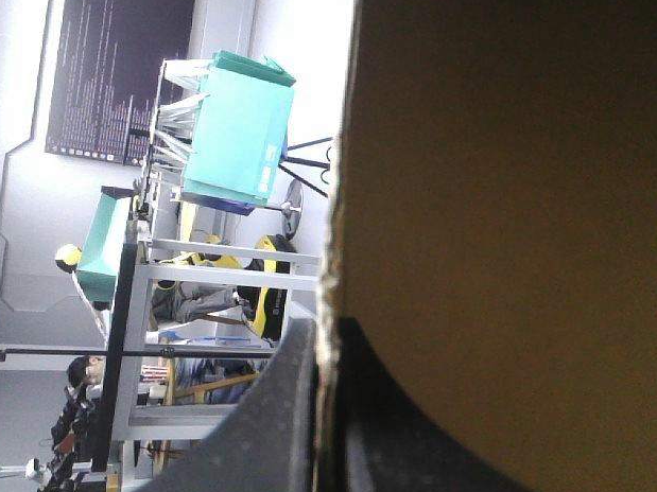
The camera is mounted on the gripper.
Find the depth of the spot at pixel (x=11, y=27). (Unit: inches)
about 92.2 in
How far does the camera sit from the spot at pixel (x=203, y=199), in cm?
about 148.2 cm
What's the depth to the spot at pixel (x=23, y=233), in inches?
about 95.7 in
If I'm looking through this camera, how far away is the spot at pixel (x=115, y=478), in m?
about 1.186 m
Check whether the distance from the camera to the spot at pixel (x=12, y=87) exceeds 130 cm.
yes
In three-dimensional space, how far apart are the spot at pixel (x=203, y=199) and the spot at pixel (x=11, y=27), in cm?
about 163.1 cm
